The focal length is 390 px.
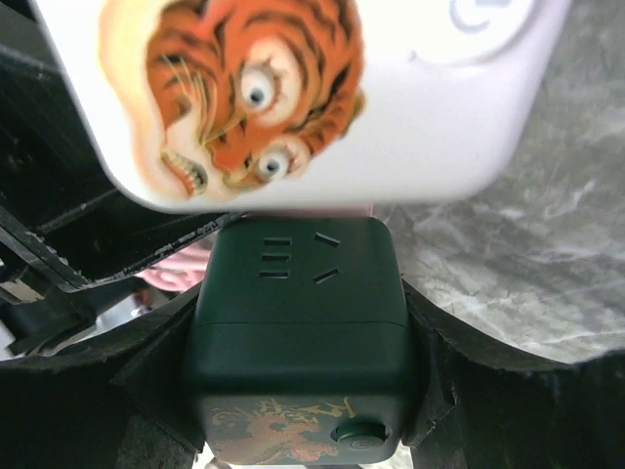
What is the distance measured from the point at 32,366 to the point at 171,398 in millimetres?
36

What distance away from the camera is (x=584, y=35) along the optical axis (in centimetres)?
10.2

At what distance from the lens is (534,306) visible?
0.154 meters

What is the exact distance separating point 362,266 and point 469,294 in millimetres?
88

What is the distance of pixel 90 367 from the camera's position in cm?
8.0

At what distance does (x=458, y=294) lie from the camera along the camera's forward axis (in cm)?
17.6

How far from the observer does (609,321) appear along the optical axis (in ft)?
0.453

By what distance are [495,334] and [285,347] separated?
0.156ft

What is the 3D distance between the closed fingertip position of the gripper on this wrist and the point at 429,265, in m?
0.063

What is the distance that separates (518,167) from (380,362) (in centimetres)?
8.6

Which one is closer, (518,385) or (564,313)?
(518,385)

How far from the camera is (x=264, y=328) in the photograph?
0.092 m

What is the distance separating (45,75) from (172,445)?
9.6cm

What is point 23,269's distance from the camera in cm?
10.2

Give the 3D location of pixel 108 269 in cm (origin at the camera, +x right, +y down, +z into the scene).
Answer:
(-6.1, 1.1, 11.1)

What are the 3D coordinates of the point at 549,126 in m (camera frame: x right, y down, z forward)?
(0.071, -0.033, 0.118)

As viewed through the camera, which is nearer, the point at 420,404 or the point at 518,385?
the point at 518,385

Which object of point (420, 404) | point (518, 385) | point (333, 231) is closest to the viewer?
point (518, 385)

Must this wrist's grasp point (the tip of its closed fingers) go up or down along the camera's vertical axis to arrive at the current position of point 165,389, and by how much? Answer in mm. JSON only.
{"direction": "down", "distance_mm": 20}

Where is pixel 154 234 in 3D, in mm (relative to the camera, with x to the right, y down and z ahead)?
(-49, 0, 113)

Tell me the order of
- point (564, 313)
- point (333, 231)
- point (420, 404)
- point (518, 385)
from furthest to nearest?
point (564, 313) > point (333, 231) > point (420, 404) > point (518, 385)

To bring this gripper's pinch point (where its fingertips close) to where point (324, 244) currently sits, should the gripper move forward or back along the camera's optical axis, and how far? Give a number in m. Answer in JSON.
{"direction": "back", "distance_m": 0.040}

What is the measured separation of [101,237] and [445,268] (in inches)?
5.37

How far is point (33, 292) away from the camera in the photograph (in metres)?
0.104

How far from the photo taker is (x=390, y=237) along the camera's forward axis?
0.382ft

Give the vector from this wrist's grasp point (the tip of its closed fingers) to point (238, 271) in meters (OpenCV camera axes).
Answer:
(-0.016, -0.008, -0.046)

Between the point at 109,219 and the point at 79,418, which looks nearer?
the point at 79,418
